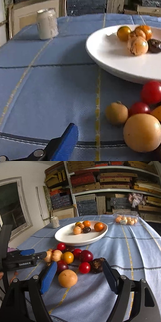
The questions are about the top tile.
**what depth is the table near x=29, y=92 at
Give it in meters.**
0.239 m

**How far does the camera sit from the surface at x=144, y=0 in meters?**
1.062 m

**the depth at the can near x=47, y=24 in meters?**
0.387 m

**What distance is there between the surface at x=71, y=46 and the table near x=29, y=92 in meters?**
0.172 m

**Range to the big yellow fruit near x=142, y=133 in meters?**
0.114 m

